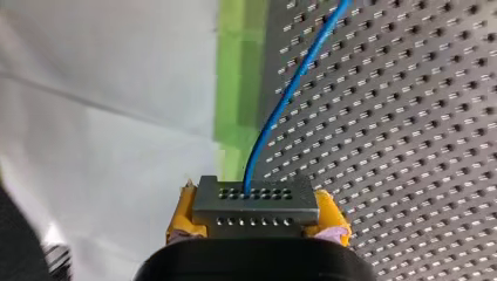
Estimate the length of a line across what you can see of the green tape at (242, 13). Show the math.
Actual size ≈ 4.8 cm
Edge pixels: (217, 88), (259, 91)
Apparent size = √((259 − 217)² + (91 − 88)²) = 42 px
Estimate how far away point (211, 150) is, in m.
0.423
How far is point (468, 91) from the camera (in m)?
0.314
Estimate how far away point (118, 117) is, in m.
0.452
